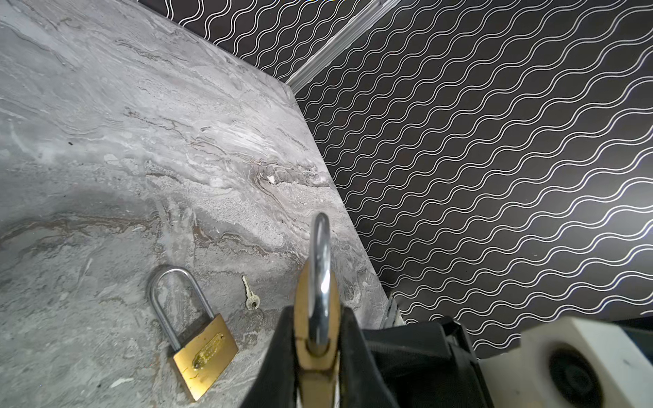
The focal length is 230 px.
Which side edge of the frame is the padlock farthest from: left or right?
right

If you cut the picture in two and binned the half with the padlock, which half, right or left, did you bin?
left

